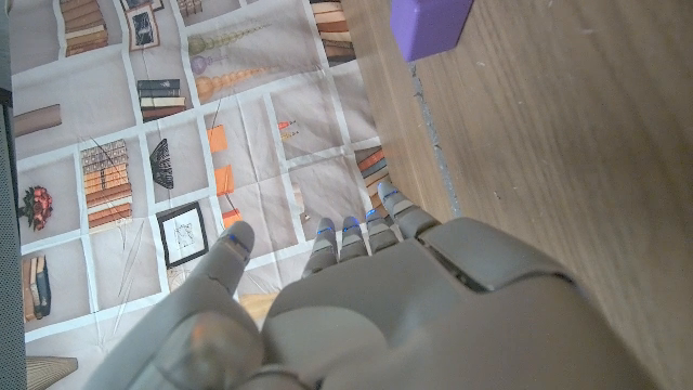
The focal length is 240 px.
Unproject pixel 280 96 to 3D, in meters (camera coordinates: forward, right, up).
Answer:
(0.554, -0.138, 0.218)

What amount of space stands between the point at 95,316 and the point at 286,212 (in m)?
0.436

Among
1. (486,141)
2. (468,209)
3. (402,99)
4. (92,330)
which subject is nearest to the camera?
(486,141)

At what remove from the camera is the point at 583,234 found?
12.6cm

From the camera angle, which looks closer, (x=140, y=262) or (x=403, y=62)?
(x=403, y=62)

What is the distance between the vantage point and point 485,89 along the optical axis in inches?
6.61

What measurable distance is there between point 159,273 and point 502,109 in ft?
2.049

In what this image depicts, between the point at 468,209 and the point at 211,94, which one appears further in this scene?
the point at 211,94

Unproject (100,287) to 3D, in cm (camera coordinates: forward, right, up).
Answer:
(50.7, -50.3, -16.7)

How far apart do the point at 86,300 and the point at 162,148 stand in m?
0.327

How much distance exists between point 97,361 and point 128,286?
139mm

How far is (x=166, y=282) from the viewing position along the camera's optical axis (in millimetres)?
500

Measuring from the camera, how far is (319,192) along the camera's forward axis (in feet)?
1.676

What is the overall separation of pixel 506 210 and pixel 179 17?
791mm

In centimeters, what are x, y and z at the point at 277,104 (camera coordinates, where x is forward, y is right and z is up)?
(55.3, -14.5, 20.1)

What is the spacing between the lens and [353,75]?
21.91 inches

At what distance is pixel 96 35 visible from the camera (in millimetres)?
600

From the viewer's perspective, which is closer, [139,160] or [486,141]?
[486,141]

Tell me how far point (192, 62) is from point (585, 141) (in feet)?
2.328

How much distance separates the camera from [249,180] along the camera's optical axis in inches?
20.62

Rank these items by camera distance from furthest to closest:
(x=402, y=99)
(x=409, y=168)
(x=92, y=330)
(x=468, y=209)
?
(x=92, y=330) > (x=409, y=168) > (x=402, y=99) > (x=468, y=209)

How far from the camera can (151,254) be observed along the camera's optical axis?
0.511 meters

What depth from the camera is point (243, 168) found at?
0.530m
